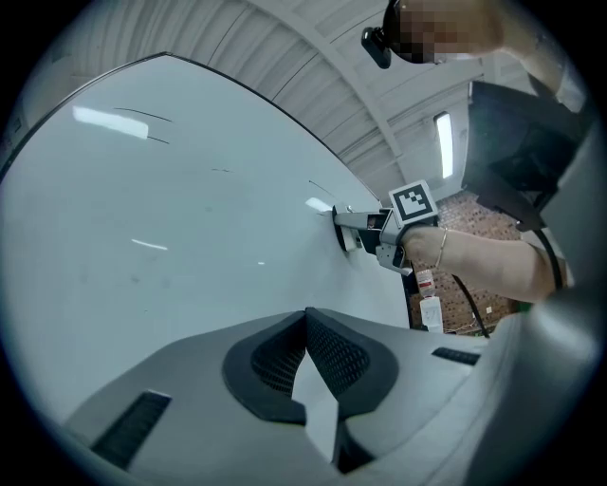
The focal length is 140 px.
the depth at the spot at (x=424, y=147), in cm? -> It's 138.9 cm away.
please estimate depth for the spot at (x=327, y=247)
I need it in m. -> Looks like 0.274 m.
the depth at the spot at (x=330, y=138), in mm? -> I'd say 1422 mm.
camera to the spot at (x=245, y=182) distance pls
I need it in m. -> The camera is 0.187 m from the spot at (x=245, y=182).
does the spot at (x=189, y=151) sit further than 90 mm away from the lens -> yes
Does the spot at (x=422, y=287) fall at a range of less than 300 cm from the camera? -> yes
